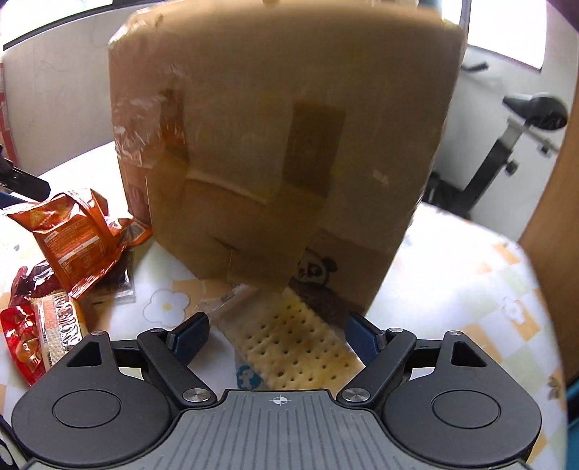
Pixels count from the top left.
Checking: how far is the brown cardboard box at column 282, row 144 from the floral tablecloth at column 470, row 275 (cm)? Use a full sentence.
The distance separating the brown cardboard box at column 282, row 144 and the floral tablecloth at column 470, row 275 is roughly 29.3 cm.

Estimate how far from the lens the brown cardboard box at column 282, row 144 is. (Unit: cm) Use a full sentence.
The brown cardboard box at column 282, row 144 sits 15.2 cm from the camera.

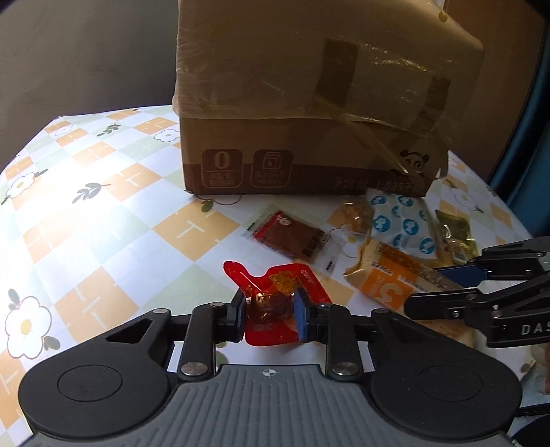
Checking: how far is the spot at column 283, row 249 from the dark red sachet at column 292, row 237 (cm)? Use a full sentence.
The distance separating the spot at column 283, row 249 and the dark red sachet at column 292, row 237 is roughly 1.5 cm.

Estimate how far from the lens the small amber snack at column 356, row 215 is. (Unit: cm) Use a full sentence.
The small amber snack at column 356, row 215 sits 22.1 cm from the camera.

